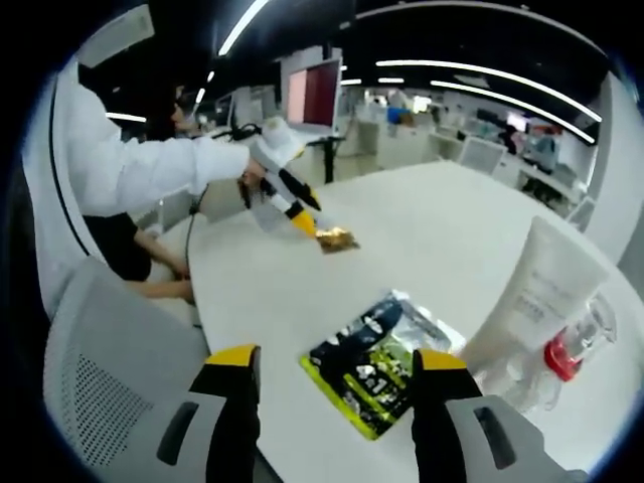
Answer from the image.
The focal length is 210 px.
What's the depth of pixel x=390, y=274 in this frame in cm?
31 centimeters.
What's the depth of the green-black sachet at pixel x=377, y=362 in this frame in cm?
20 centimeters.
What's the depth of pixel x=459, y=93 in this frame in cm?
288 centimeters.
What's the depth of pixel x=343, y=184 in this frame in cm?
59 centimeters.
